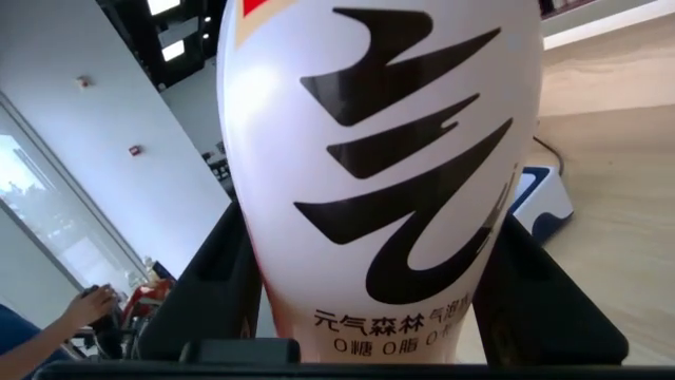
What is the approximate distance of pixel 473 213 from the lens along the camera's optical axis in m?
0.068

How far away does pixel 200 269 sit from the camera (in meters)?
0.085

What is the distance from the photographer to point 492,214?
0.071m

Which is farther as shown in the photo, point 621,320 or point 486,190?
point 621,320

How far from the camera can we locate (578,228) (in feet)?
1.345

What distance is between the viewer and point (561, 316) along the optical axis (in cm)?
7.3

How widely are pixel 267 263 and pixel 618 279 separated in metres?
0.379

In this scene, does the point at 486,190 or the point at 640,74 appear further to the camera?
the point at 640,74

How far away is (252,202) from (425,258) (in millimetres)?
36

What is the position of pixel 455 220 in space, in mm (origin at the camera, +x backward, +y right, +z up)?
(-67, 22, -6)

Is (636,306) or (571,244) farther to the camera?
(571,244)

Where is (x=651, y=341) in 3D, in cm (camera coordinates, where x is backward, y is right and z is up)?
(-27.4, 24.1, -11.6)

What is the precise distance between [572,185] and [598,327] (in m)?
0.495

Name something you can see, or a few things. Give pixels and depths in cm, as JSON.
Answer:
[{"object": "bottle", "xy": [380, 179], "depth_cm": 6.1}]

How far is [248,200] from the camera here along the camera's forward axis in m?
0.072

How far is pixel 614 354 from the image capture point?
0.066 meters

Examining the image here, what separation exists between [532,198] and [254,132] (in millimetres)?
407

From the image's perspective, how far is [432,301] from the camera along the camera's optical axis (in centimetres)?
7.7
